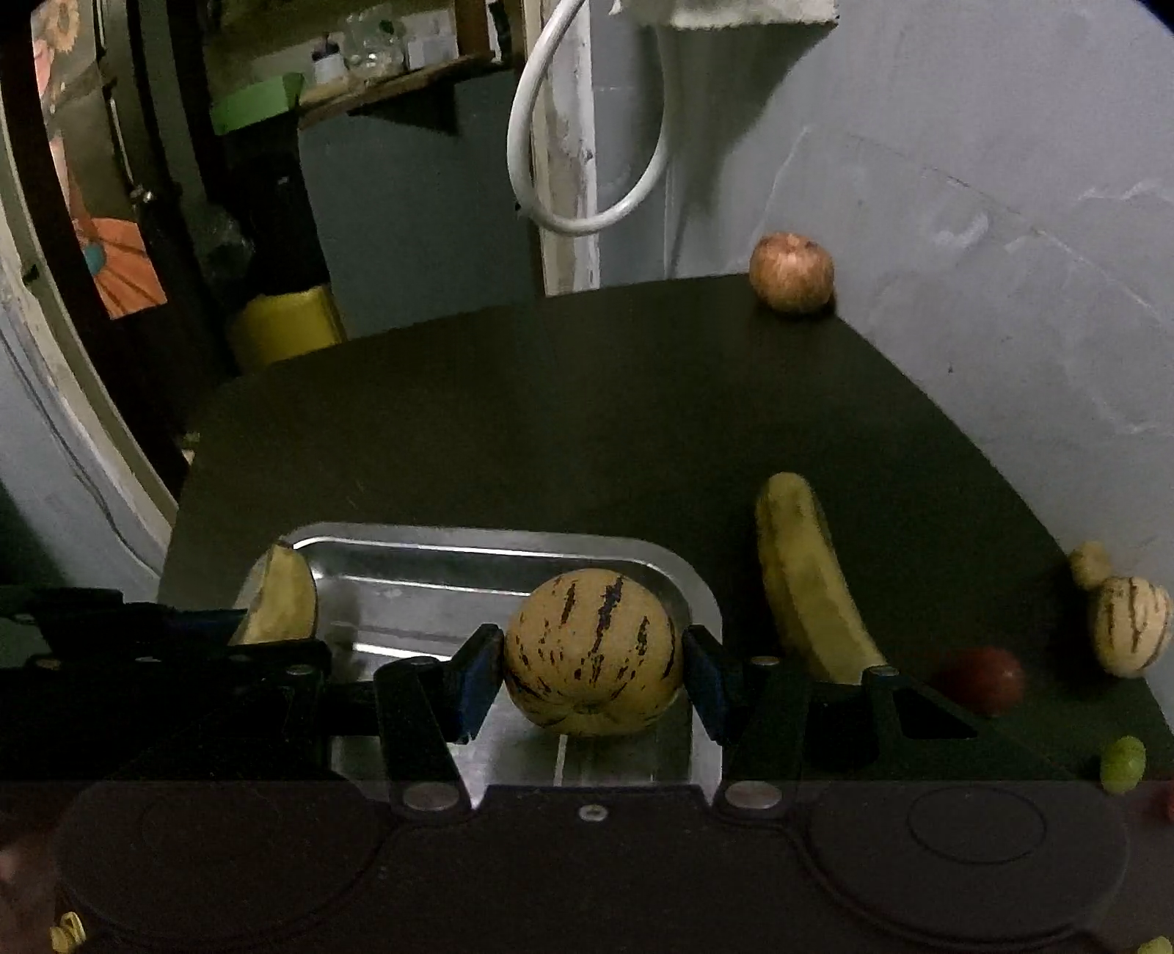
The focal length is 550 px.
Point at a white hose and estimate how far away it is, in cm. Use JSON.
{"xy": [629, 203], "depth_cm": 51.4}
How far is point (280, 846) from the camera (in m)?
0.04
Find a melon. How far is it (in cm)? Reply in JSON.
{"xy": [593, 647], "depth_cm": 12.5}
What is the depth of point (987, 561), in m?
0.23
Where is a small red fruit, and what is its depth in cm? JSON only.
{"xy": [984, 680], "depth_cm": 16.1}
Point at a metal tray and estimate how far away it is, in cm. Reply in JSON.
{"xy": [397, 591], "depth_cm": 22.6}
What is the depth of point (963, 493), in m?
0.26
